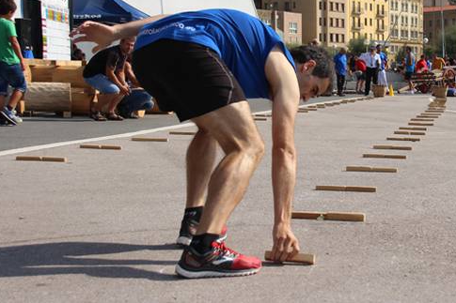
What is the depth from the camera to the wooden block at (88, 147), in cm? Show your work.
Edges: (79, 146), (100, 147)
Physical size across the view ≈ 25.3 cm
Apparent size = √((100 - 79)² + (147 - 146)²) = 21 px
Focal length ≈ 830 px
Depth = focal length · physical size / apparent size = 830 · 25.3 / 21 = 1000.0 cm
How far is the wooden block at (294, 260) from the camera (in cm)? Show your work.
Edges: (264, 256), (315, 260)
Physical size across the view ≈ 25.3 cm
Apparent size = √((315 - 264)² + (260 - 256)²) = 51 px
Depth = focal length · physical size / apparent size = 830 · 25.3 / 51 = 411.7 cm
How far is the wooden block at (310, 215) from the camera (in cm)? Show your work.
Edges: (291, 214), (325, 216)
Physical size across the view ≈ 21.7 cm
Apparent size = √((325 - 291)² + (216 - 214)²) = 34 px
Depth = focal length · physical size / apparent size = 830 · 21.7 / 34 = 529.7 cm
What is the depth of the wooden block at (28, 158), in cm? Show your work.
Edges: (15, 158), (41, 158)
Physical size across the view ≈ 26.9 cm
Apparent size = 41 - 15 = 26 px
Depth = focal length · physical size / apparent size = 830 · 26.9 / 26 = 858.7 cm
